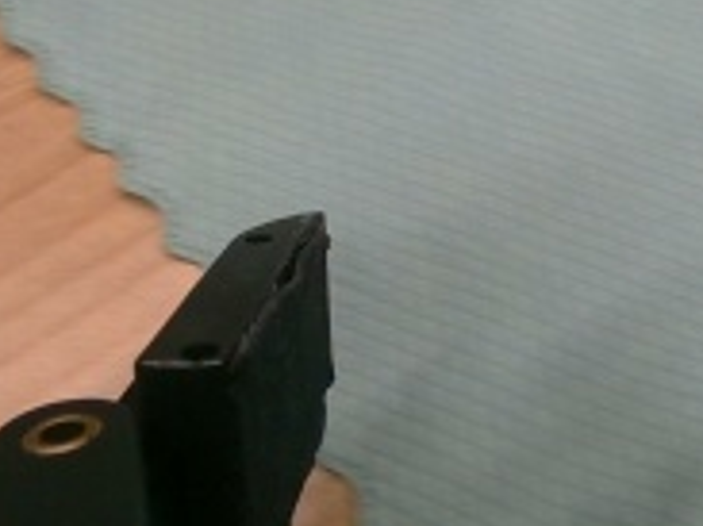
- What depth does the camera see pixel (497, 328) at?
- 126 millimeters
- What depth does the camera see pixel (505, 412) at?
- 120 millimeters
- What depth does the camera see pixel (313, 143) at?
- 144 millimeters
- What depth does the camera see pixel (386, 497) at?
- 116 millimeters
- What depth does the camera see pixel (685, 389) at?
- 119 millimeters
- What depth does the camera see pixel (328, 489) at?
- 118 millimeters
